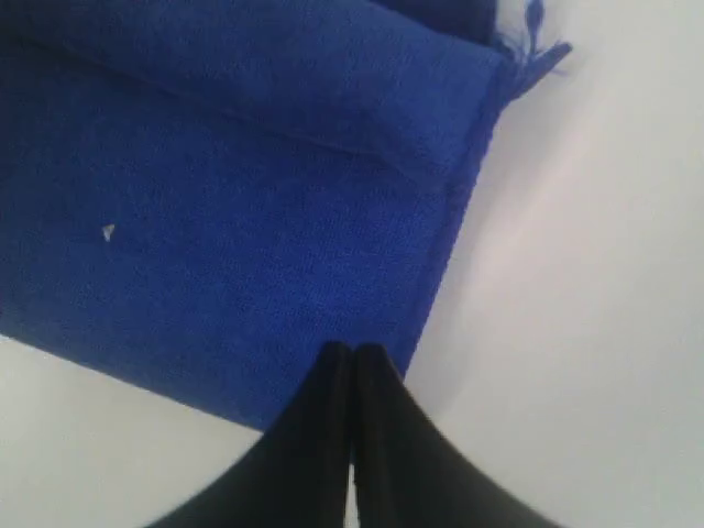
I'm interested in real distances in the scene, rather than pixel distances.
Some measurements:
spatial distance pixel (300, 215) to pixel (471, 264) = 56 mm.
camera proximity pixel (471, 264) vs pixel (383, 424) = Pixel (383, 424).
pixel (530, 289) depth = 166 mm.
